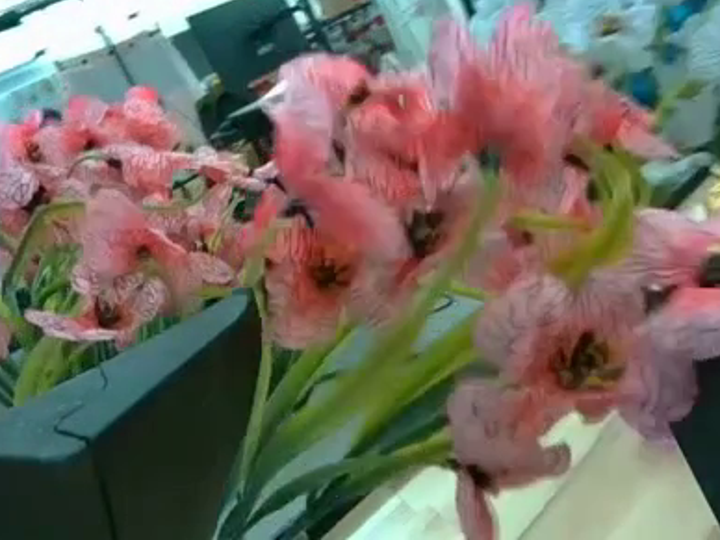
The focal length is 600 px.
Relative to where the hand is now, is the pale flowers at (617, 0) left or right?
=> right
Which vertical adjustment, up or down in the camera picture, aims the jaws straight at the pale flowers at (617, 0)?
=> up
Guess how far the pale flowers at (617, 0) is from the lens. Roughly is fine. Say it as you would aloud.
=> nine inches
